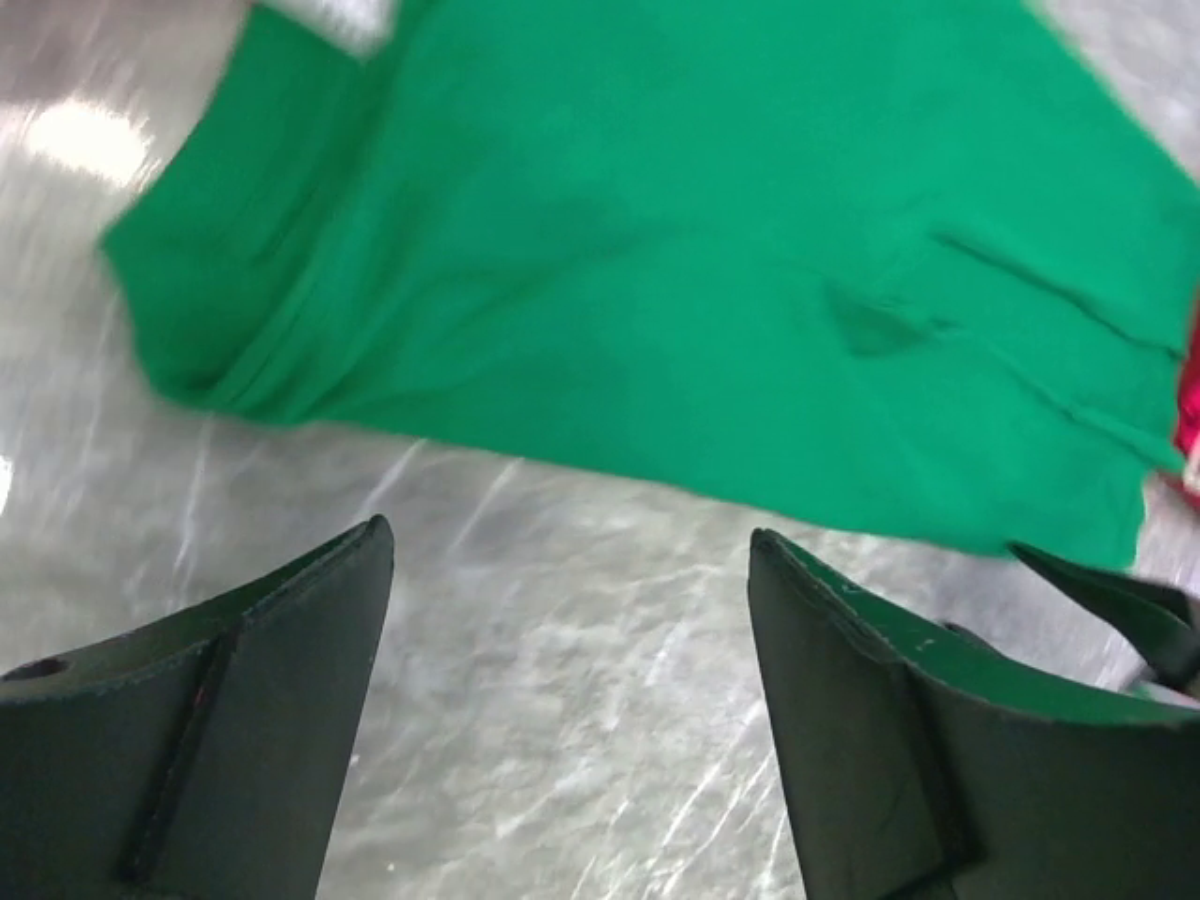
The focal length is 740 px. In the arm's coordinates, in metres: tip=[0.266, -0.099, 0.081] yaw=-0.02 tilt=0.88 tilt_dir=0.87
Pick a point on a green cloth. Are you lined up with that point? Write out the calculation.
Green cloth: at (844, 263)
Going straight down, the gripper lands at: (418, 466)
Gap right in the picture ≈ 0.163 m
Gap up in the picture ≈ 0.058 m
Picture right, in the arm's axes = (cos(yaw), sin(yaw)) = (cos(-0.02), sin(-0.02)) = (1.000, -0.020)
Picture up, in the arm's axes = (-sin(yaw), cos(yaw)) = (0.020, 1.000)
Move = gap right × picture right + gap up × picture up = 0.163 × (1.000, -0.020) + 0.058 × (0.020, 1.000) = (0.164, 0.055) m
Target = tip + move = (0.266, -0.099) + (0.164, 0.055) = (0.430, -0.044) m
Length of the move = √(0.164² + 0.055²) = 0.173 m
Lined up (within 0.02 m)? 0.173 ≥ 0.02, so no
